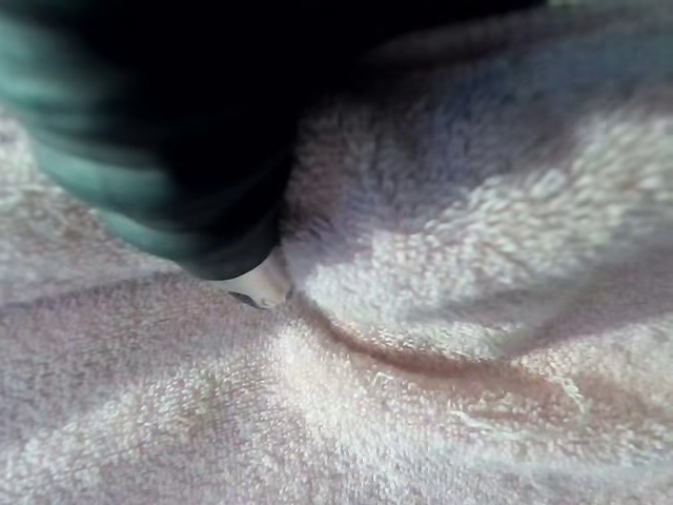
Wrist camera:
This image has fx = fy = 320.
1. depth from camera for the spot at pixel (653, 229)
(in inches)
2.6 inches.
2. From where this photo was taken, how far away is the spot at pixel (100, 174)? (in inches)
2.5 inches.
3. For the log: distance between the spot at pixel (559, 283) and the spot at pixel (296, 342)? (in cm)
7.4 centimeters.
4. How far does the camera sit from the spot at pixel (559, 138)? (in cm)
6.8 centimeters.
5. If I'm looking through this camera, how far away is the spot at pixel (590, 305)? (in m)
0.089 meters.
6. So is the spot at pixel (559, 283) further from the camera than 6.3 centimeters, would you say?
Yes.
